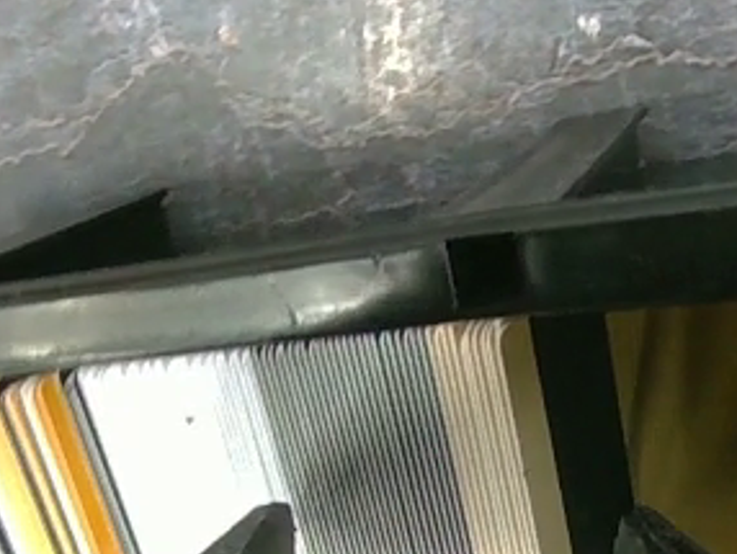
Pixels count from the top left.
In three-dimensional space, how far apart are point (78,52) and point (650,9)? Tell me briefly.
=> Around 0.106 m, point to point.
Find the depth of point (686,477). Tell me briefly.
=> Close to 0.137 m.
depth of point (274,503)
Tell me briefly.
=> 0.146 m.
farther from camera: point (650,9) than point (305,150)? Answer yes or no.
=> no
Range to point (207,289)? Answer in a sentence.
=> That's 0.114 m.
Depth to point (78,52), please. Tell me briefly.
=> Maybe 0.201 m.
distance from camera to point (346,228)? Tell me briefly.
=> Roughly 0.191 m from the viewpoint.
what is distance between point (686,477) and point (207,289)
Tell me briefly.
=> approx 0.072 m
